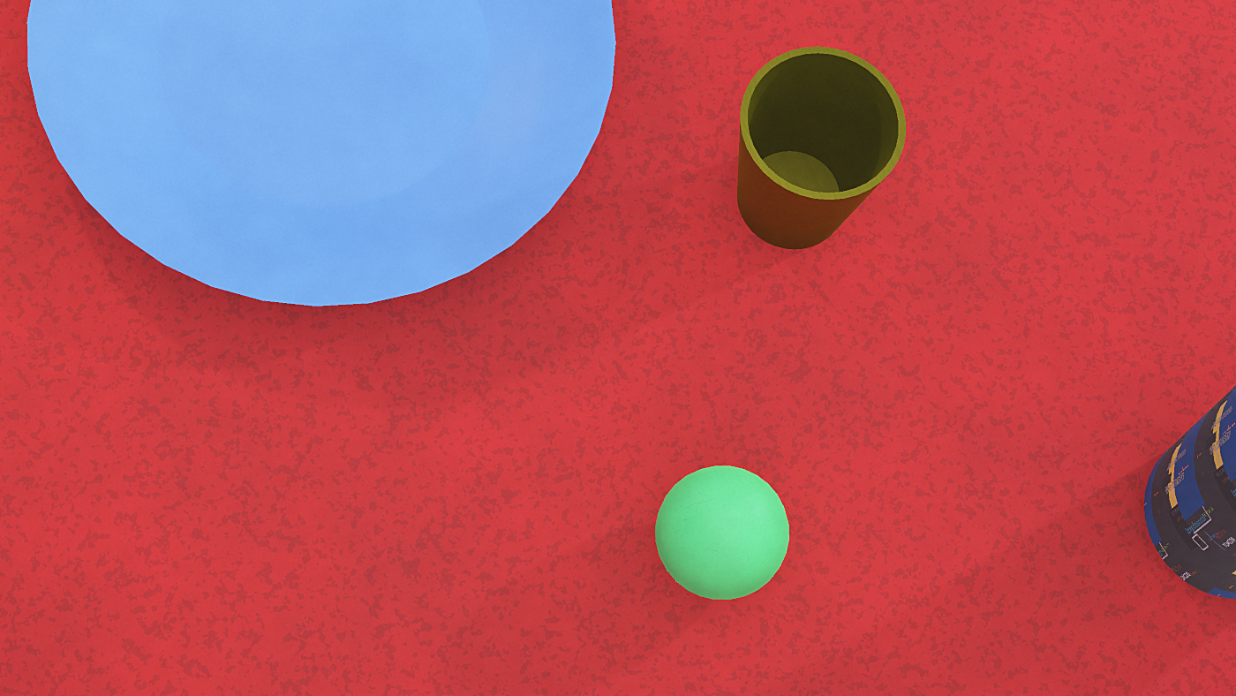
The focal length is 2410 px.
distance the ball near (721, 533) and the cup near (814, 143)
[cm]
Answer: ~19.4 centimetres
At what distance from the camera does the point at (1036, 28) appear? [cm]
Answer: ~107.6 centimetres
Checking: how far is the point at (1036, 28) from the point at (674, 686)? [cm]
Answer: ~34.3 centimetres
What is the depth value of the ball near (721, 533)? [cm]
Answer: ~92.9 centimetres
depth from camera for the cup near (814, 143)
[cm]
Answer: ~103.1 centimetres
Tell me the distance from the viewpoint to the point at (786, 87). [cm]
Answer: ~99.2 centimetres
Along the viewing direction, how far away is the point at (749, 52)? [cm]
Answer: ~105.8 centimetres
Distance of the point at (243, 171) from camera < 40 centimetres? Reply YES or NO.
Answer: NO
